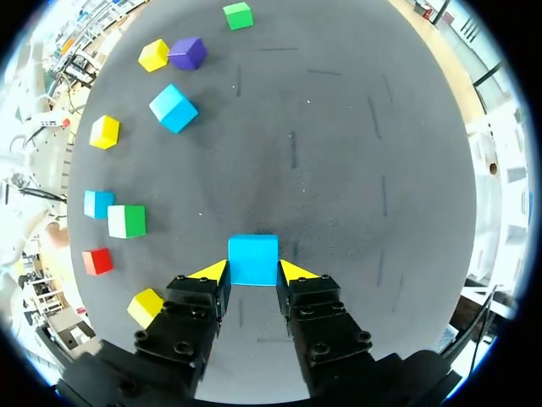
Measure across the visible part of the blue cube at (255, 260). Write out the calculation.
Physical size ≈ 3.0 cm
Endpoints: (228, 260), (278, 260)
Size in the image = 278 - 228 = 50 px
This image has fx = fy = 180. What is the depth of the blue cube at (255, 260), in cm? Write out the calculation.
Distance from the camera = focal length × physical size / size in the image = 180 × 3.0 / 50 = 10.8 cm
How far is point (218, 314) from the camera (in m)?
0.070
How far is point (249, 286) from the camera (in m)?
0.140
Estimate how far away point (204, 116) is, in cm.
15.1
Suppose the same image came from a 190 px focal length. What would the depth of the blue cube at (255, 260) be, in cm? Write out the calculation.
Distance from the camera = focal length × physical size / size in the image = 190 × 3.0 / 50 = 11.4 cm
